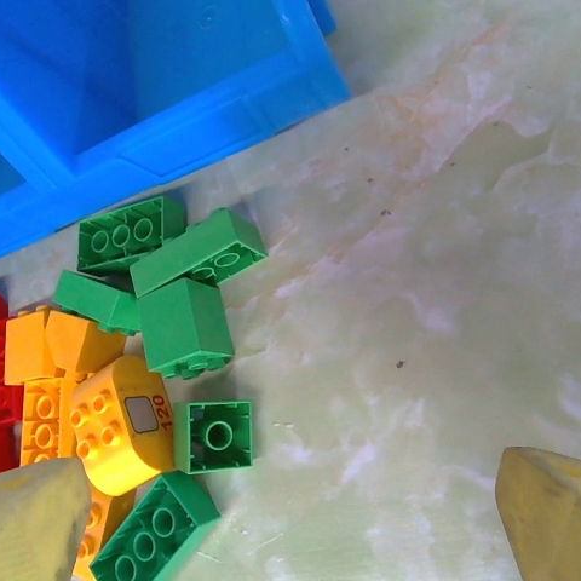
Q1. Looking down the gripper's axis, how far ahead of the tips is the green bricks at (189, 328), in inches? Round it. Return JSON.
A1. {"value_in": 5}

